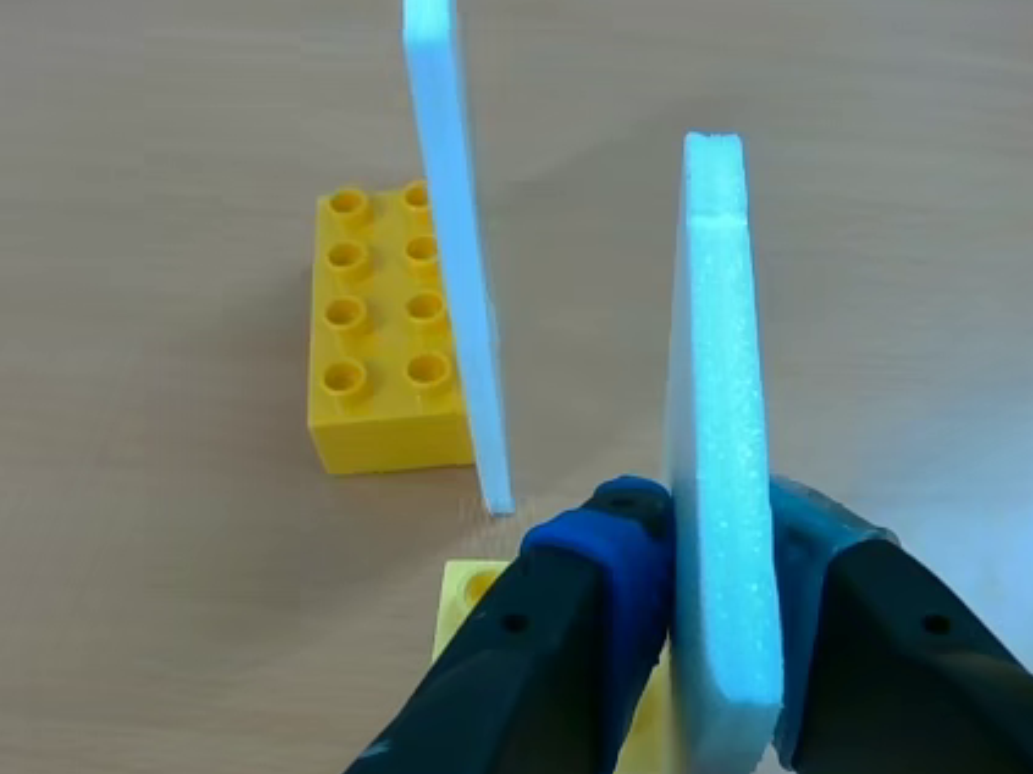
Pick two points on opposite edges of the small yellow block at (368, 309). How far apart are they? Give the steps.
Physical size ≈ 6.0 cm
Opposite edges: (348, 189), (395, 470)
Size in the image = √((395 - 348)² + (470 - 189)²) = 285 px
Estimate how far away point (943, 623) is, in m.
0.09
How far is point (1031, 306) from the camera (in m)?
0.23
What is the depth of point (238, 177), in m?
0.24
